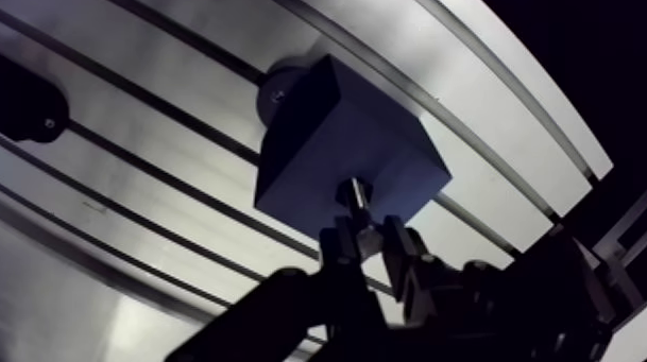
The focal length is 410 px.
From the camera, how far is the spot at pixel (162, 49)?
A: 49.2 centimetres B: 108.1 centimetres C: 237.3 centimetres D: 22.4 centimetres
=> D
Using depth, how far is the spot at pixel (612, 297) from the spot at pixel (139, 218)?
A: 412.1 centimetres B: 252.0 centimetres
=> B
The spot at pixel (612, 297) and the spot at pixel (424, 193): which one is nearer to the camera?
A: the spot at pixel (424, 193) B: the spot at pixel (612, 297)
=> A
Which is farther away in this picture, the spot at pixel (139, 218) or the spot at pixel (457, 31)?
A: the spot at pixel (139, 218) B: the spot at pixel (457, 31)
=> A
